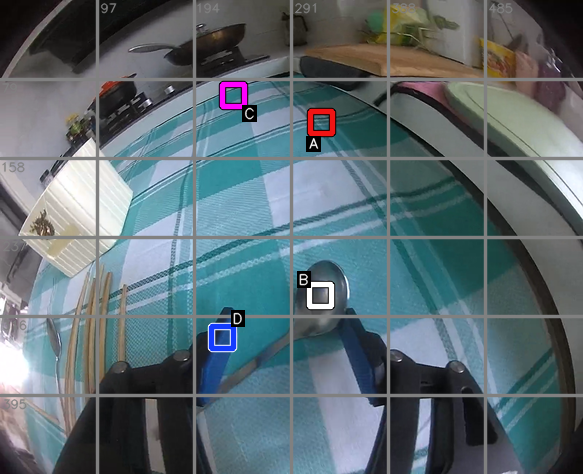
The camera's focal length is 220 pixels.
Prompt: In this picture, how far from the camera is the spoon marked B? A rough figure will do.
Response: That's 4 inches.

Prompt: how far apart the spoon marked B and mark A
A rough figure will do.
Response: Approximately 9 inches.

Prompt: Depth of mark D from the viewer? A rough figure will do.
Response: 4 inches.

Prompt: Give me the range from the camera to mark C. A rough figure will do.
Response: Approximately 17 inches.

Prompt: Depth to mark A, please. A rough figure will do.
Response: Mark A sits about 10 inches away.

